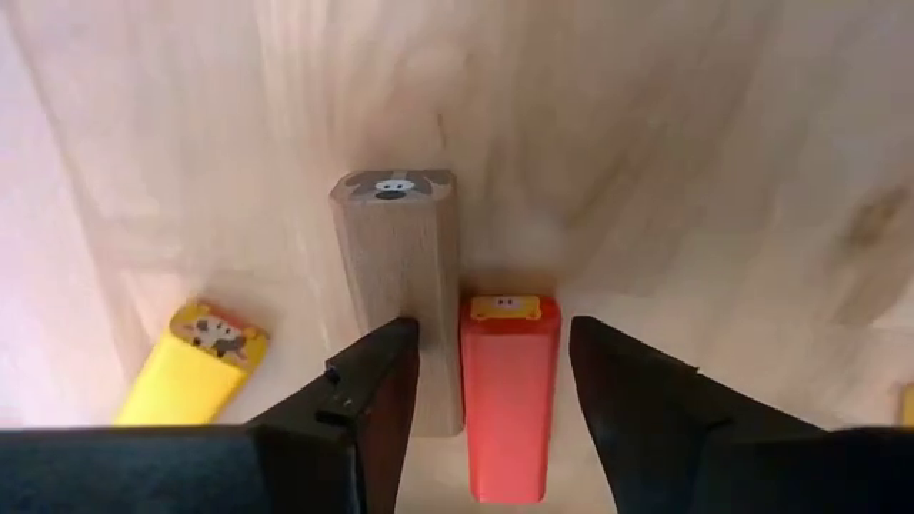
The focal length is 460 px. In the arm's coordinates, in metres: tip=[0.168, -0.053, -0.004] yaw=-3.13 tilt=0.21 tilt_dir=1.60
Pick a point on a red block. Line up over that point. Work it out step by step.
Red block: at (509, 393)
Going straight down, the gripper lands at: (503, 341)
Error right in the image ≈ 0.002 m
Error up in the image ≈ -0.017 m
Image right, in the arm's axes = (cos(yaw), sin(yaw)) = (cos(-3.13), sin(-3.13)) = (-1.000, -0.012)
Image up, in the arm's axes = (-sin(yaw), cos(yaw)) = (0.012, -1.000)
Move = error right · image right + error up · image up = 0.002 · (-1.000, -0.012) + (-0.017) · (0.012, -1.000) = (-0.002, 0.017) m
New position = tip + move = (0.168, -0.053) + (-0.002, 0.017) = (0.166, -0.036) m
Distance to move = √((-0.002)² + 0.017²) = 0.017 m
Lined up before moving (within 0.02 m)? 0.017 < 0.02, so yes
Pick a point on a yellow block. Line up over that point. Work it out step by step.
Yellow block: at (187, 373)
Going straight down, the gripper lands at: (503, 341)
Error right in the image ≈ -0.083 m
Error up in the image ≈ -0.016 m
Image right, in the arm's axes = (cos(yaw), sin(yaw)) = (cos(-3.13), sin(-3.13)) = (-1.000, -0.012)
Image up, in the arm's axes = (-sin(yaw), cos(yaw)) = (0.012, -1.000)
Move = error right · image right + error up · image up = -0.083 · (-1.000, -0.012) + (-0.016) · (0.012, -1.000) = (0.083, 0.017) m
New position = tip + move = (0.168, -0.053) + (0.083, 0.017) = (0.251, -0.036) m
Distance to move = √(0.083² + 0.017²) = 0.085 m
Lined up before moving (within 0.02 m)? 0.085 ≥ 0.02, so no
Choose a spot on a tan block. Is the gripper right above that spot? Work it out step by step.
Tan block: at (396, 279)
Going straight down, the gripper lands at: (503, 341)
Error right in the image ≈ -0.024 m
Error up in the image ≈ 0.017 m
Image right, in the arm's axes = (cos(yaw), sin(yaw)) = (cos(-3.13), sin(-3.13)) = (-1.000, -0.012)
Image up, in the arm's axes = (-sin(yaw), cos(yaw)) = (0.012, -1.000)
Move = error right · image right + error up · image up = -0.024 · (-1.000, -0.012) + 0.017 · (0.012, -1.000) = (0.024, -0.017) m
New position = tip + move = (0.168, -0.053) + (0.024, -0.017) = (0.192, -0.070) m
Distance to move = √(0.024² + (-0.017)²) = 0.029 m
Lined up (within 0.02 m)? 0.029 ≥ 0.02, so no
